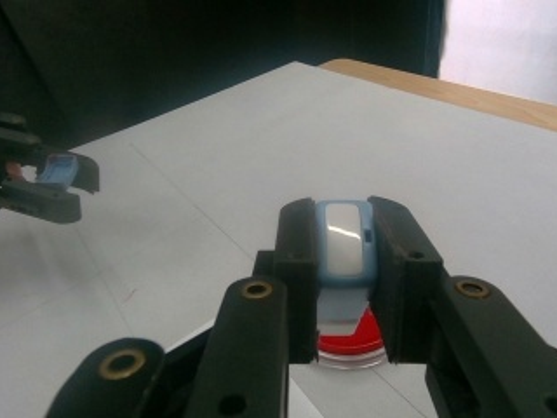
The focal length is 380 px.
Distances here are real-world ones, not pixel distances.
The distance of the point at (484,131) from the point at (364,345) is about 275 millimetres.
From the viewpoint of this photo, the point at (364,345) is 193 millimetres away.
The z-distance from the camera to the point at (77,206) is 238 millimetres.
Relative to the camera, the point at (484,131) sits at a depth of 361 millimetres.
